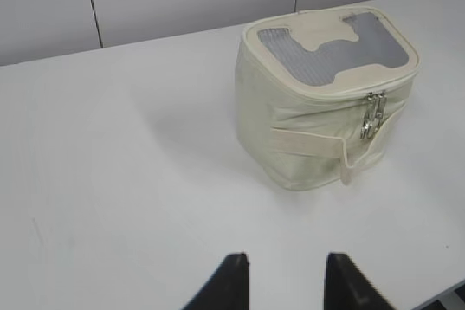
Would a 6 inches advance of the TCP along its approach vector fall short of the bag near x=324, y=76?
yes

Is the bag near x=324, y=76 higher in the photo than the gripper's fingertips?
yes

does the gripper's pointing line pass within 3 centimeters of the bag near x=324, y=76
no

